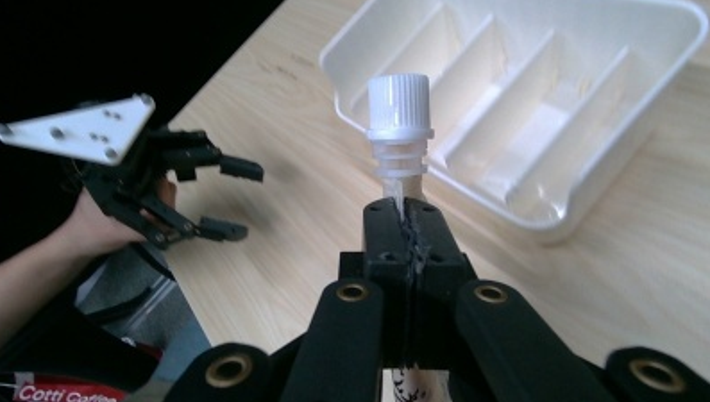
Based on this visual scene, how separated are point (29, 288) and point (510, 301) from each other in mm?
458

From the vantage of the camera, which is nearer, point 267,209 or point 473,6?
point 473,6

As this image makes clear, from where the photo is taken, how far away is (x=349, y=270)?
9.2cm

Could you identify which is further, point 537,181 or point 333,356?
point 537,181

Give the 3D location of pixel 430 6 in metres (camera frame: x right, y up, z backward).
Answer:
(0.068, 0.176, -0.349)

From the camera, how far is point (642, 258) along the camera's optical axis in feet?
0.792

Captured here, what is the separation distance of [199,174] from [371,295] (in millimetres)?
468

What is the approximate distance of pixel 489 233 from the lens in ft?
0.961

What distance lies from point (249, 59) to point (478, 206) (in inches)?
16.34

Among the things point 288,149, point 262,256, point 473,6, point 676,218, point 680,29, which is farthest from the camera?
point 288,149

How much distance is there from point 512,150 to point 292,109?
10.35 inches

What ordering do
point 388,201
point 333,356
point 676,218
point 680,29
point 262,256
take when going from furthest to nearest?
point 262,256, point 676,218, point 680,29, point 388,201, point 333,356

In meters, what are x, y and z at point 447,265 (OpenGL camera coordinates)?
(0.019, -0.013, -0.078)

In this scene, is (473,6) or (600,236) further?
(473,6)

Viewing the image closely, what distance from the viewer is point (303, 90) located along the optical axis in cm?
47.2

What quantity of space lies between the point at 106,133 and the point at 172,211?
2.99 inches

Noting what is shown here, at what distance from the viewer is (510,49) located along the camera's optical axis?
0.325 meters

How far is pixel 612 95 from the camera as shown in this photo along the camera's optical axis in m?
0.263

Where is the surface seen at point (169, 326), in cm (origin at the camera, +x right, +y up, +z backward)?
(-61.7, -41.6, -129.2)

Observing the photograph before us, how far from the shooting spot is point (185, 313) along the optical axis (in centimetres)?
128.4

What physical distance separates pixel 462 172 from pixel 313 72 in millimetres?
269

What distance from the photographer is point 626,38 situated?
242mm

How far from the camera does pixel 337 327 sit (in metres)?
0.064
